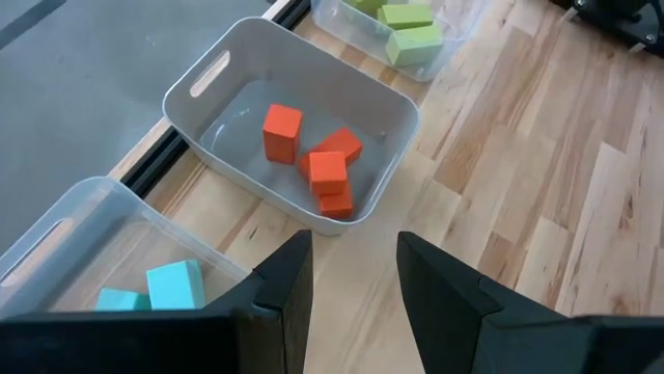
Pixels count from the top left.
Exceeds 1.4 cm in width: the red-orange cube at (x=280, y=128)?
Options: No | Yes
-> Yes
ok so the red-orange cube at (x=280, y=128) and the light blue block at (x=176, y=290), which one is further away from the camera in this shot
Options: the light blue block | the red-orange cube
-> the red-orange cube
